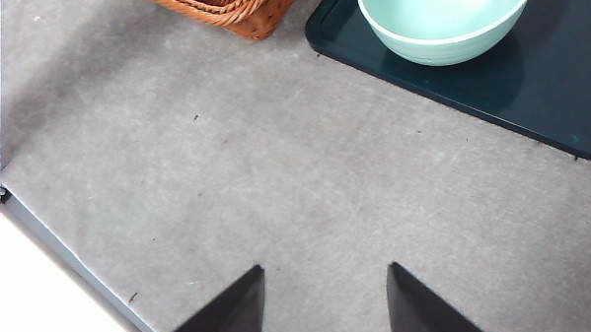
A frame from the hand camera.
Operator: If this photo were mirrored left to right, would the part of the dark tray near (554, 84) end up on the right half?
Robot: no
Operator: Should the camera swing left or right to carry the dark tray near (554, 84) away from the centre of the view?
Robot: left
